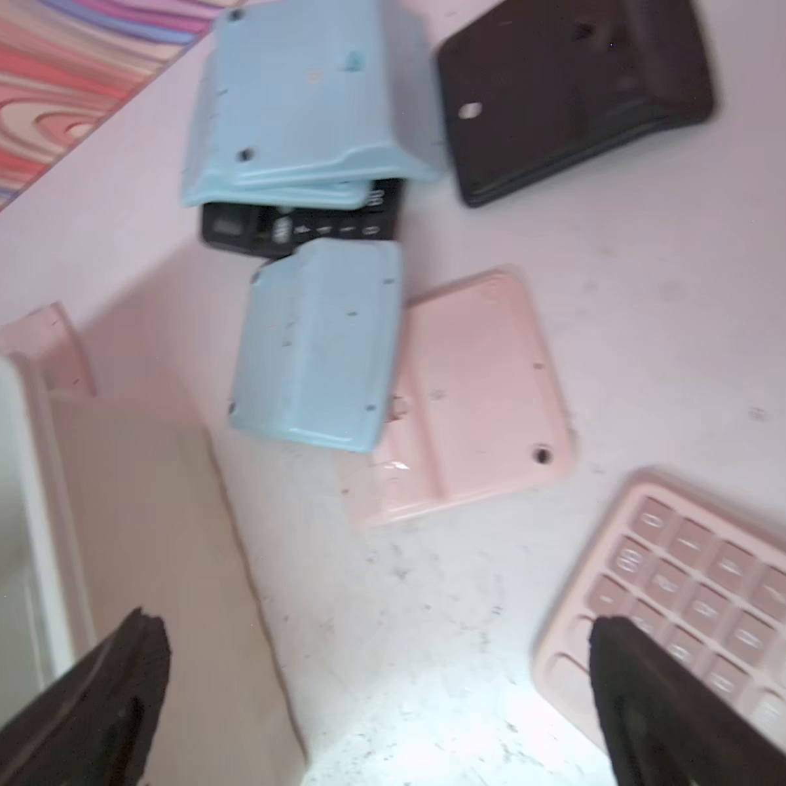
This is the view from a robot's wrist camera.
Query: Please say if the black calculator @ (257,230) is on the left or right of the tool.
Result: left
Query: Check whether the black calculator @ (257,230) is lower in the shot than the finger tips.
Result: no
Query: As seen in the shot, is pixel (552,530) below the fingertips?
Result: no
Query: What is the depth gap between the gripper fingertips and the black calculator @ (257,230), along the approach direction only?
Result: 28.7cm
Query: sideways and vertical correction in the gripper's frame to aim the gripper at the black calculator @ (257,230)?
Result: 10.1cm left, 4.1cm up
